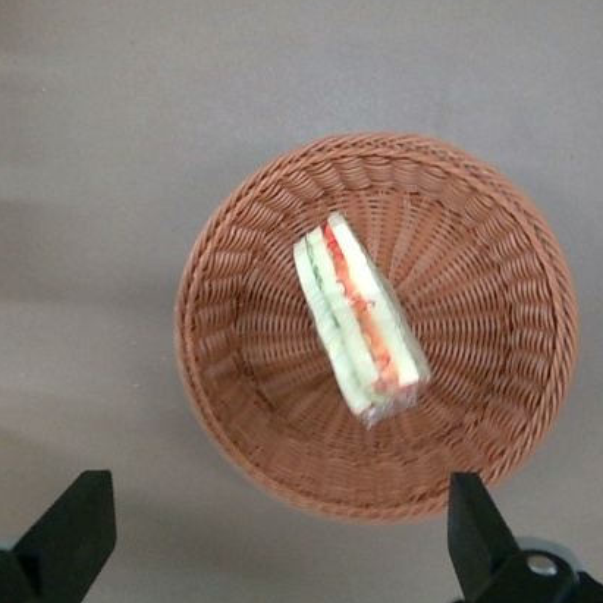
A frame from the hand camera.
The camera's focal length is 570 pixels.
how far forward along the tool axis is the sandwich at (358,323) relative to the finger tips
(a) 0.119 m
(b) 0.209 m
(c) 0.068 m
b
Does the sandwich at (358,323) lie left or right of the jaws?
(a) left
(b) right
b
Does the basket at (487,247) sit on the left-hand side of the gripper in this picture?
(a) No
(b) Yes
a
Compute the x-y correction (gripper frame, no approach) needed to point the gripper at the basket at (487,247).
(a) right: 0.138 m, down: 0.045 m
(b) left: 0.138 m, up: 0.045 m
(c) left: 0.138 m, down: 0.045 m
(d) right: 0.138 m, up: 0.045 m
d
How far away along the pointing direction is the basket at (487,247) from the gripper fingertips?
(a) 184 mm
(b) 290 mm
b
